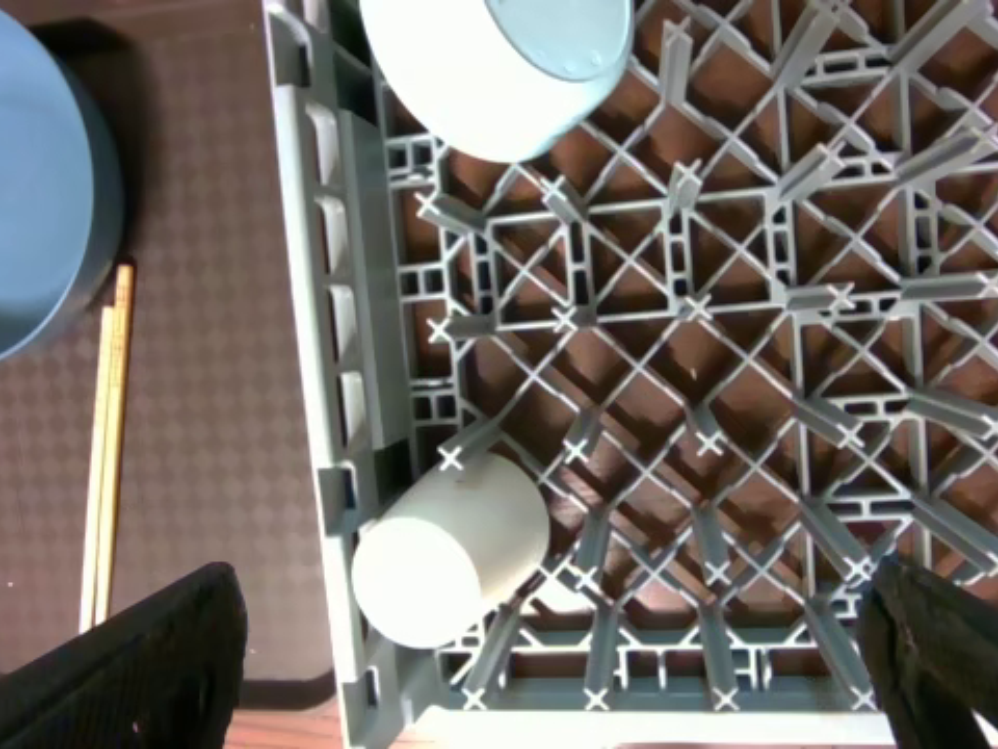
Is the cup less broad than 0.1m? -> Yes.
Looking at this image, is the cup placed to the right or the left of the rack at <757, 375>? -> Left.
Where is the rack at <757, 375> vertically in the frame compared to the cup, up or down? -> Up.
